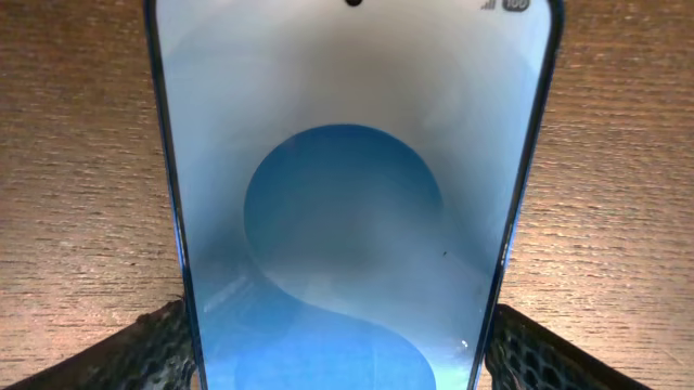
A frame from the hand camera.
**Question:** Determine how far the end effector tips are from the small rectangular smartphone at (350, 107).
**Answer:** 57 mm.

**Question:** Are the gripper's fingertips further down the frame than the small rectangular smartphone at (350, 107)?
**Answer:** Yes.

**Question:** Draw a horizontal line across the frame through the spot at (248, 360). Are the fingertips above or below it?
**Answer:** Above.

